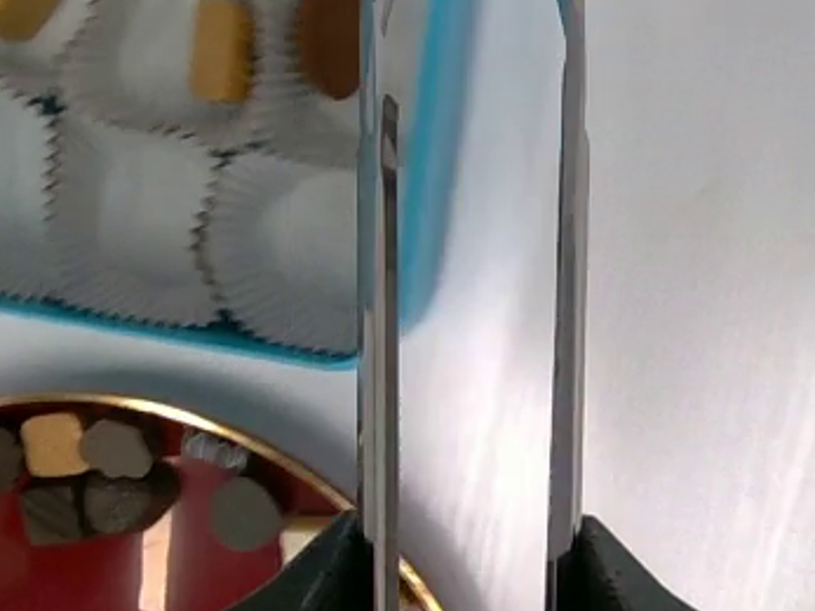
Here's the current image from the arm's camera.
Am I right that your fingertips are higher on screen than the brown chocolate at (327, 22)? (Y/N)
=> N.
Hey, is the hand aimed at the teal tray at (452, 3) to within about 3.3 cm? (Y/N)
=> Y
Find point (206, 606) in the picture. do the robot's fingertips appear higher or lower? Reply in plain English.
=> The robot's fingertips are higher in the picture.
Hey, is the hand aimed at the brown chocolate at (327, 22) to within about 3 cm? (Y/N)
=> N
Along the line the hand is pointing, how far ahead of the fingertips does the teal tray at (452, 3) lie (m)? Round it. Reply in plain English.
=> Ignoring sideways offset, the teal tray at (452, 3) is ahead of the fingertips along the gripper's pointing direction by 0.21 m.
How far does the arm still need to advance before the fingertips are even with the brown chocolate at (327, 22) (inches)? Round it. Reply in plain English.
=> The gripper's remaining advance to be level with the brown chocolate at (327, 22) is 8 in.
